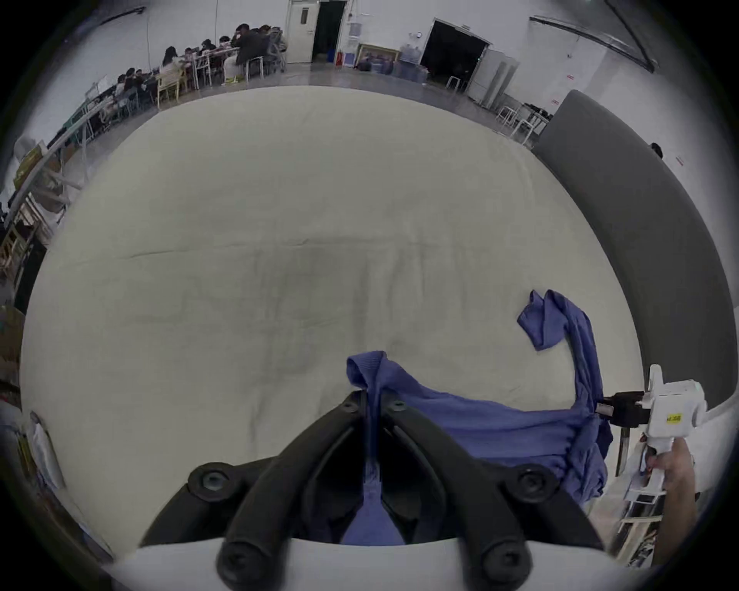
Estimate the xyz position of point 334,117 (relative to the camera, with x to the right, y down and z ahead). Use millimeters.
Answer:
(-94, -482, 456)

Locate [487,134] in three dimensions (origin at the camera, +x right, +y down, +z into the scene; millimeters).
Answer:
(517, -714, 702)

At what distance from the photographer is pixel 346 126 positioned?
1.425 feet

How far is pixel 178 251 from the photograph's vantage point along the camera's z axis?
0.249 meters

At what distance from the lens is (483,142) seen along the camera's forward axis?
60.7 centimetres

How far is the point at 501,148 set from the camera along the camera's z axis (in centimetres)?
64.6

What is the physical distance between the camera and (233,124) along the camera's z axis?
0.382 meters

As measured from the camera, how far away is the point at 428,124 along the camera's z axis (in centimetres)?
55.8

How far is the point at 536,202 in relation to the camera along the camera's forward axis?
482 mm

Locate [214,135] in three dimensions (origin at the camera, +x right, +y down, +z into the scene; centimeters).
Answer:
(-38.4, -39.9, 35.2)

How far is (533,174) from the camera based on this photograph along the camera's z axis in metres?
0.609

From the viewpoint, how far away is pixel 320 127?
413 mm
